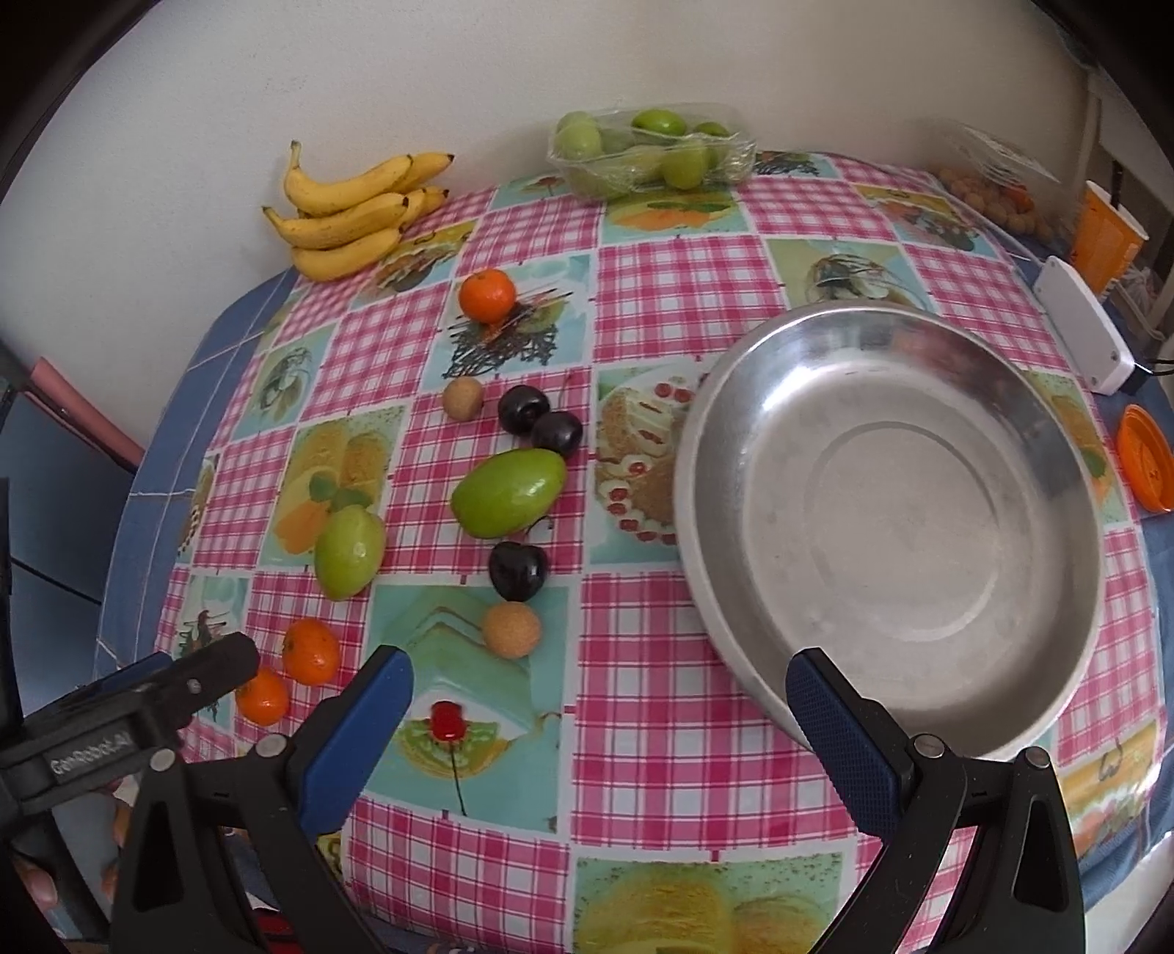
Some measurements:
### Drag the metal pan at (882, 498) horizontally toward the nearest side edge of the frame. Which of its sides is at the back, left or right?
left

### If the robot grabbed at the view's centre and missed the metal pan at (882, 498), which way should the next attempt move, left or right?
right

